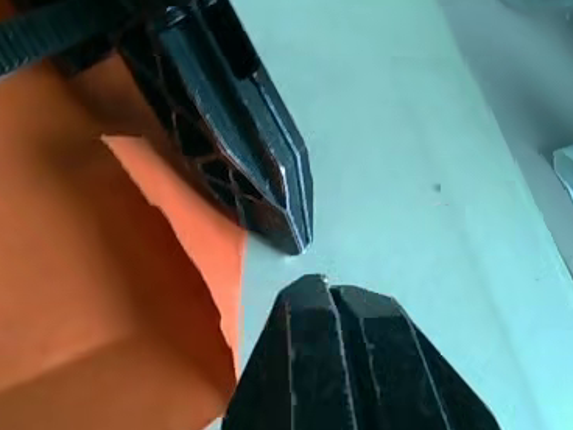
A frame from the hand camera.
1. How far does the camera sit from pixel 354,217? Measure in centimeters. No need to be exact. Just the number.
20
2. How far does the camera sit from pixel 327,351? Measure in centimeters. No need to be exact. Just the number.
7
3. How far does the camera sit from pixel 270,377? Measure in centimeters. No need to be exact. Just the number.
7
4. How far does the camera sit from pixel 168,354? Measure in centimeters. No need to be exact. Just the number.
15
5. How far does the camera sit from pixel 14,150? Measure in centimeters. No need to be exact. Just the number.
15
